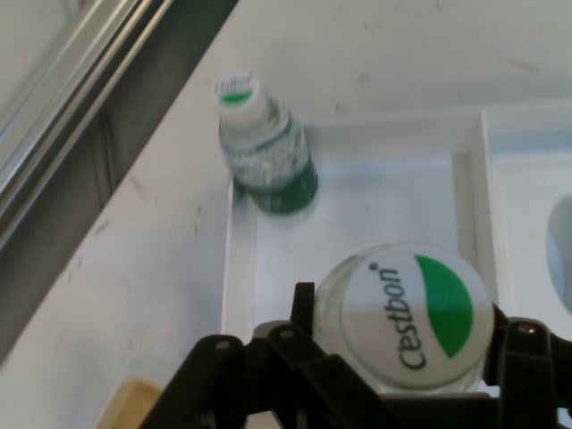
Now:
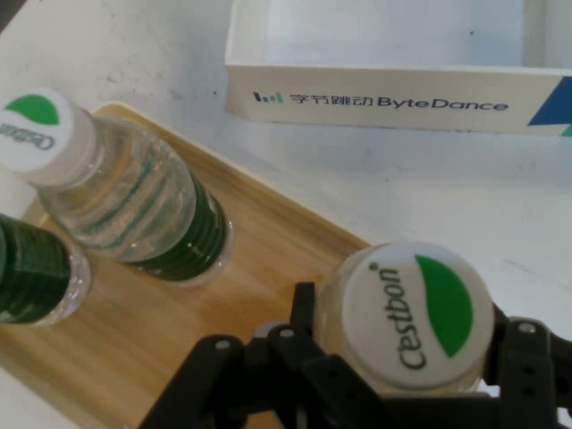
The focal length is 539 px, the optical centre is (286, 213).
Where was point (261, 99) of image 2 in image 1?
hidden
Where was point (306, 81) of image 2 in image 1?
hidden
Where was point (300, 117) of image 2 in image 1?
hidden
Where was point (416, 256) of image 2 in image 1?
moved
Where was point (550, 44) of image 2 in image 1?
hidden
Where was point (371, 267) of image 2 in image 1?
moved
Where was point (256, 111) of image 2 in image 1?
hidden
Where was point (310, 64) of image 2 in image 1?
hidden
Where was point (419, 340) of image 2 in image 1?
moved
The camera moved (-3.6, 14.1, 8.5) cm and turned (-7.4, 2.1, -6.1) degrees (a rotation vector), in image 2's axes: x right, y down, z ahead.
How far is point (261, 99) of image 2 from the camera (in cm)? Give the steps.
In image 1: hidden, so can't triangulate
Depth by eye ≈ 34.3 cm
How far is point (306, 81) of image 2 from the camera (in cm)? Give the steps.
In image 1: hidden, so can't triangulate
Depth by eye ≈ 31.4 cm
